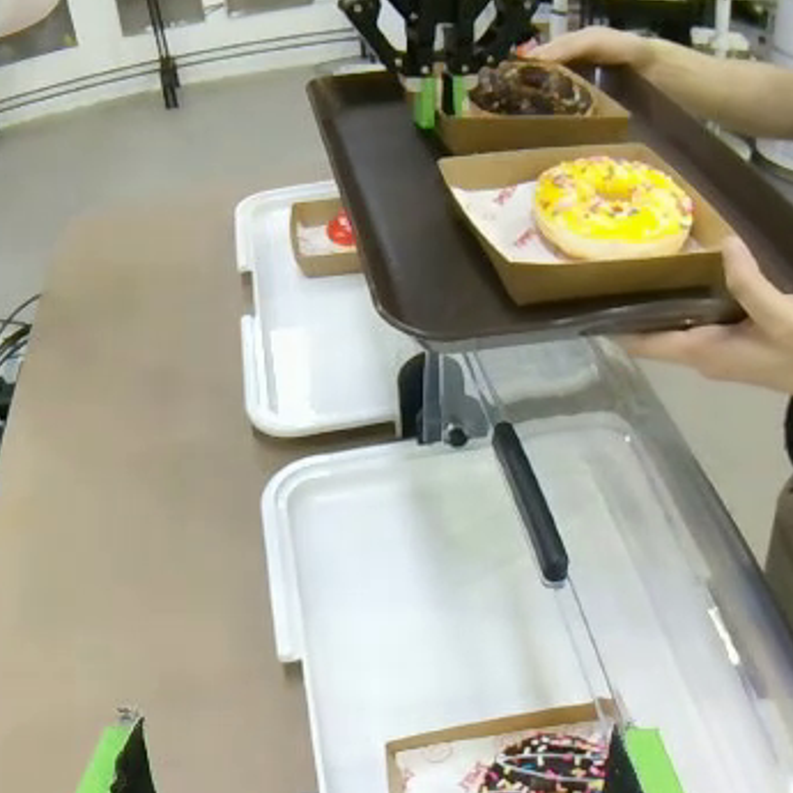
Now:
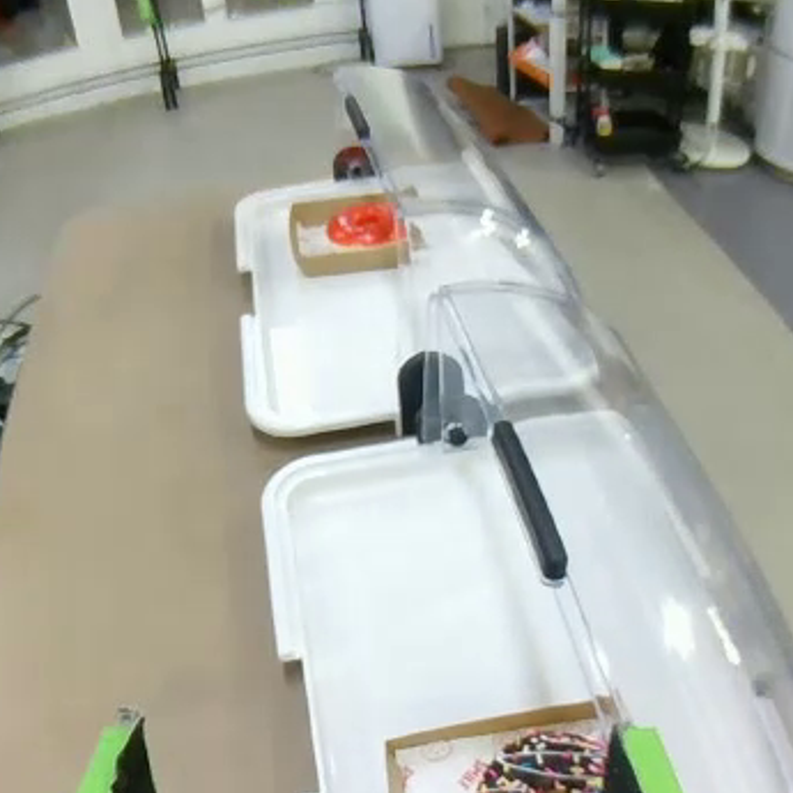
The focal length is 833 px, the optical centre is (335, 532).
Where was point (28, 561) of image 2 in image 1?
[28, 562]
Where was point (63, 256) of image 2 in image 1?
[63, 255]
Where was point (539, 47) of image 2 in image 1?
[539, 45]
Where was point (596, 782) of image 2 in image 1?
[597, 784]
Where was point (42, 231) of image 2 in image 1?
[42, 230]
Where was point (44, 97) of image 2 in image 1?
[43, 95]
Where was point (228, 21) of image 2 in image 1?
[228, 20]
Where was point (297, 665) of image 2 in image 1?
[297, 666]
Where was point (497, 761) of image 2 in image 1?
[498, 764]
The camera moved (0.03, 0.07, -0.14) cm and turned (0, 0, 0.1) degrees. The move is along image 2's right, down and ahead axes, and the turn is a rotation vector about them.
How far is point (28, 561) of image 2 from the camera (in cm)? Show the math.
Same point in image 1: (28, 562)
Lens distortion: too large to triangulate
Depth by eye ≈ 65.4 cm
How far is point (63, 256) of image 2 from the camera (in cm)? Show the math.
Same point in image 1: (63, 255)
Lens distortion: too large to triangulate
Depth by eye ≈ 99.0 cm
